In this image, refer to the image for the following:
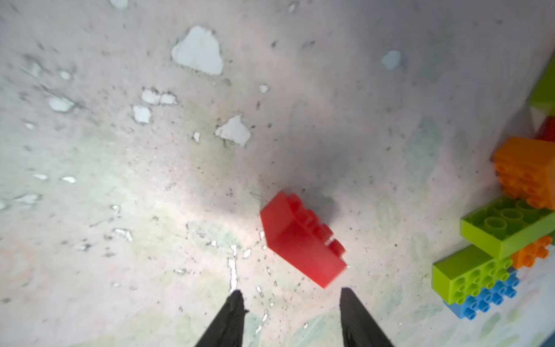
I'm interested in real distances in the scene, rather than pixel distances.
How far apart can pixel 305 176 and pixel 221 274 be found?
0.271ft

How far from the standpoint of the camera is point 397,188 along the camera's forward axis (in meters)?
0.146

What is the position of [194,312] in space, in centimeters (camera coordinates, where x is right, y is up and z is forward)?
(-5.7, -9.0, 14.4)

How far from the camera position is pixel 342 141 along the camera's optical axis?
126 millimetres

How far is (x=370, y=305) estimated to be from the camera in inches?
7.23

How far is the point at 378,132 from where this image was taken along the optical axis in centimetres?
12.9

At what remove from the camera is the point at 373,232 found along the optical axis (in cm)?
15.5

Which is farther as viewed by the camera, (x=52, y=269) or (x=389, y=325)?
(x=389, y=325)

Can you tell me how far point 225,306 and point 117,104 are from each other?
0.311ft

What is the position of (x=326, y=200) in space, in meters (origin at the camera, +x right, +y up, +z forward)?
(0.033, -0.017, 0.137)

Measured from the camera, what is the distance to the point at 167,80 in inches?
3.88

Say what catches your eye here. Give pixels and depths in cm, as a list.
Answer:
- table (116, 212): 11.2 cm

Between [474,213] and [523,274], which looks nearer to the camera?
[474,213]

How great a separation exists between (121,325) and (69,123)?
4.62 inches

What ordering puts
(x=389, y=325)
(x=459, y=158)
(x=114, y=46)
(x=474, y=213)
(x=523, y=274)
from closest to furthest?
(x=114, y=46), (x=459, y=158), (x=474, y=213), (x=389, y=325), (x=523, y=274)

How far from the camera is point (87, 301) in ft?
0.408

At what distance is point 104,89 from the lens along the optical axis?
9.5 cm

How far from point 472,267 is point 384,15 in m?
0.200
